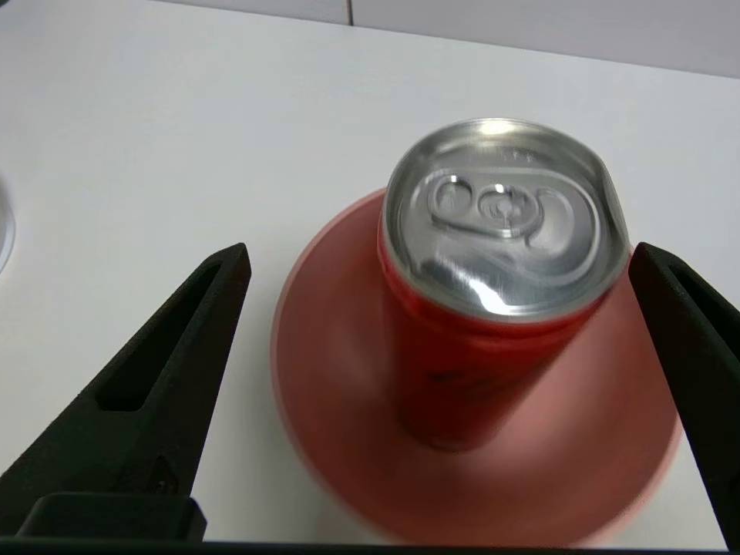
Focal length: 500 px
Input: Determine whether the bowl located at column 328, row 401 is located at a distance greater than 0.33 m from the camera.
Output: No
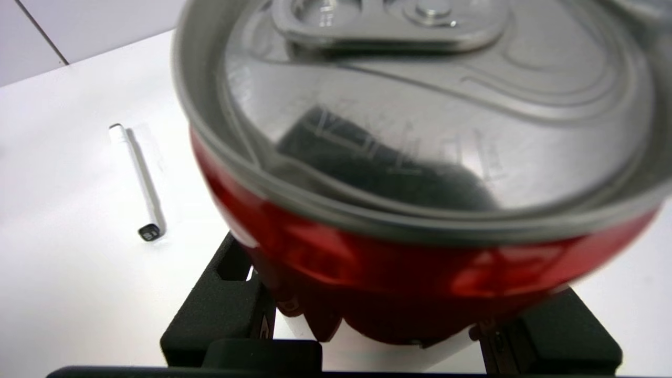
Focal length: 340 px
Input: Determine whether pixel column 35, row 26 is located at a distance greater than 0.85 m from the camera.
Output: No
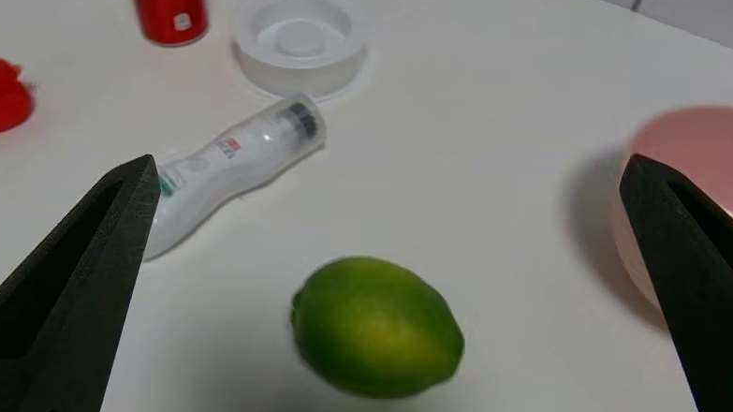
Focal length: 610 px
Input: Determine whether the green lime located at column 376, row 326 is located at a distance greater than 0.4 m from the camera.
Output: No
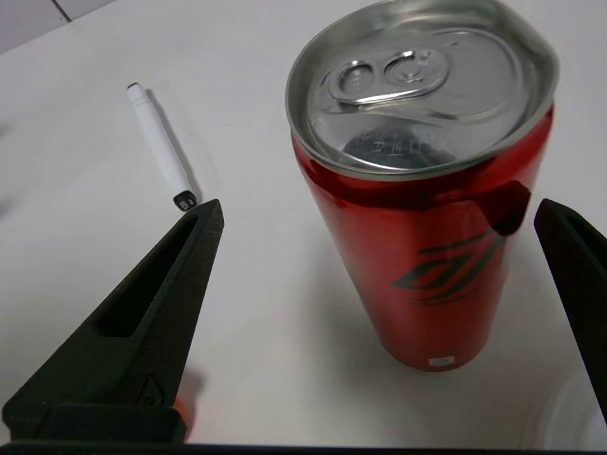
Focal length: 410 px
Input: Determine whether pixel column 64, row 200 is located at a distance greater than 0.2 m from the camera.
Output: Yes
